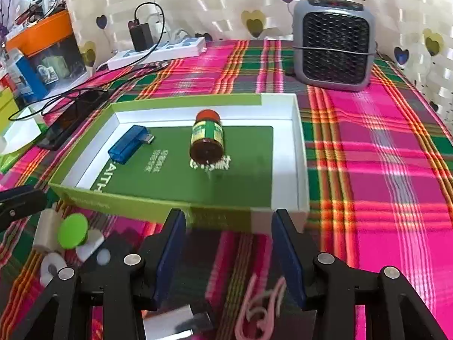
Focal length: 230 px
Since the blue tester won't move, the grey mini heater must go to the left in the image to meet it.
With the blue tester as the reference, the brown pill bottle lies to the right in the picture.
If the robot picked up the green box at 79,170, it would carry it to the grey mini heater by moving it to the right in the frame.
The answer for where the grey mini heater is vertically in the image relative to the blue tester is up.
